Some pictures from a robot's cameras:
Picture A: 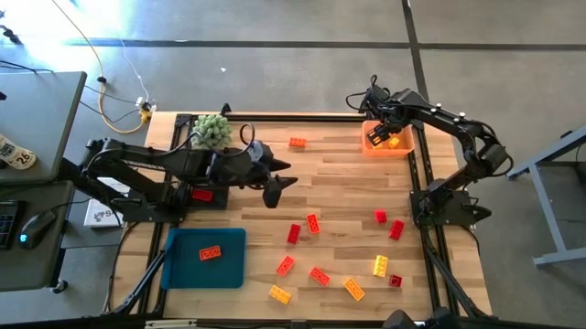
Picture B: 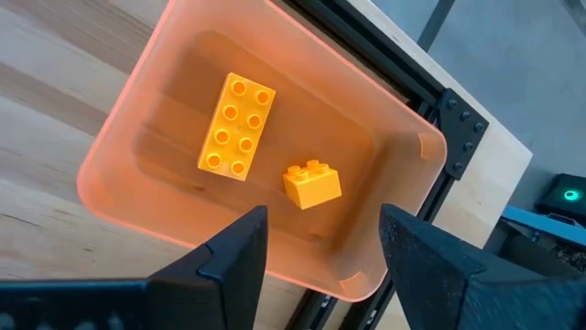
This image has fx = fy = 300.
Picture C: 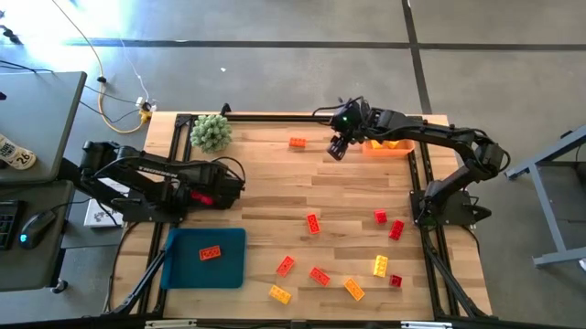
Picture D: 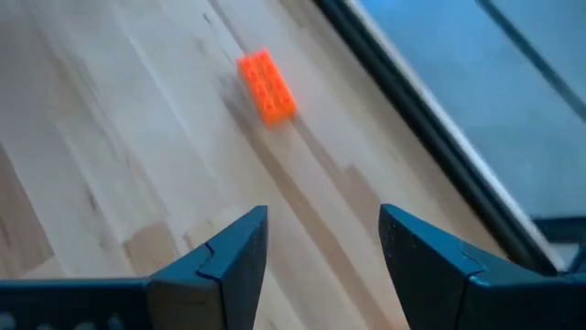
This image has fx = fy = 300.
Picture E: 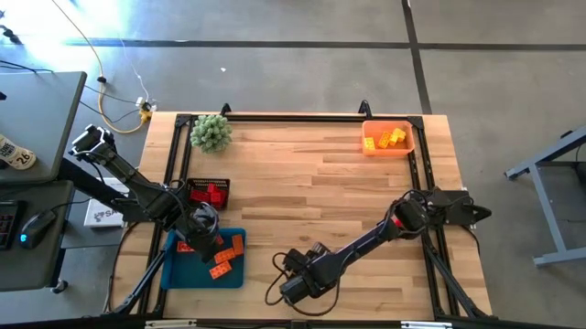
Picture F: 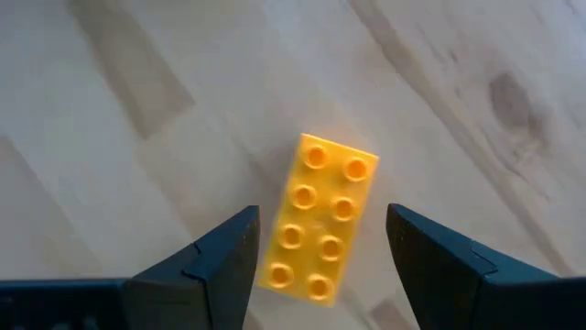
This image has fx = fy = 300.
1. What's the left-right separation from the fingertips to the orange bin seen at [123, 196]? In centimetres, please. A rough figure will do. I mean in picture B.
left 11
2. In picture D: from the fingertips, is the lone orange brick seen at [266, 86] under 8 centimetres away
No
